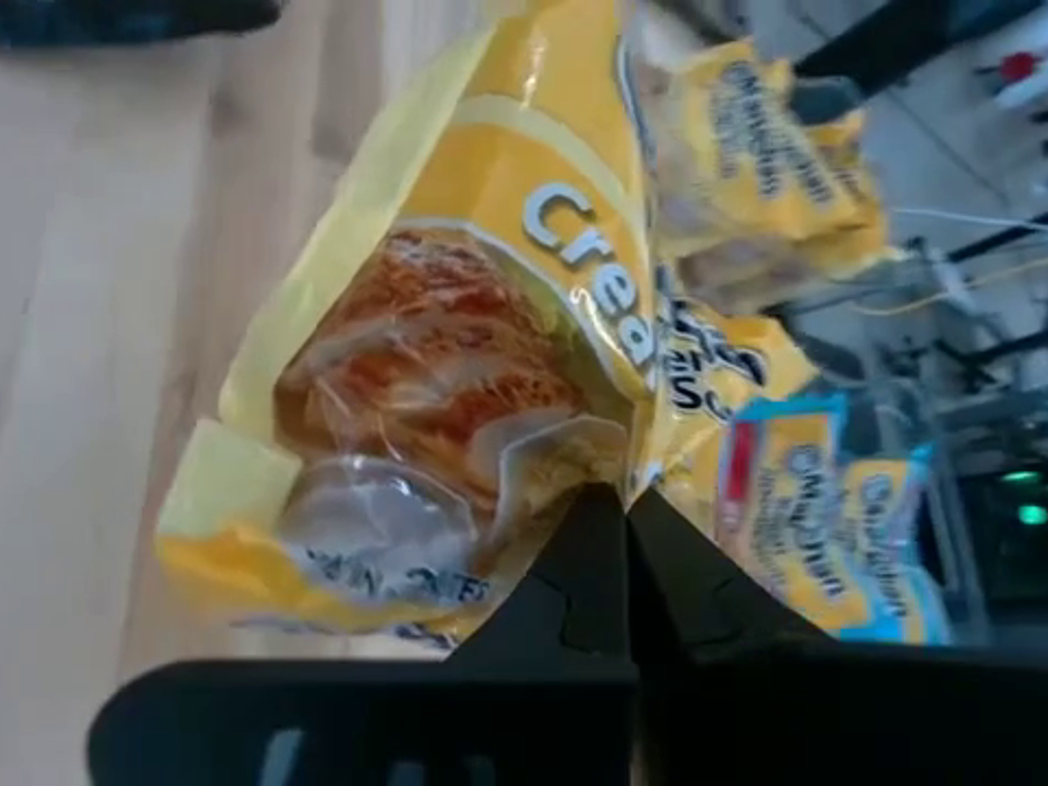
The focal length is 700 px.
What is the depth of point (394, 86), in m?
0.372
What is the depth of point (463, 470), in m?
0.102
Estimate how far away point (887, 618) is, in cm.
35.8
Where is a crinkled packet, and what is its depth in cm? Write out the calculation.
Position in the image: (442, 380)
Edges: (300, 624), (628, 90)
Span in pixels = sqrt((628 - 300)^2 + (624 - 90)^2) = 627 px
Physical span: about 9.3 cm
Distance from the camera = focal length * physical span / span in pixels = 700 * 9.3 / 627 = 10.4 cm
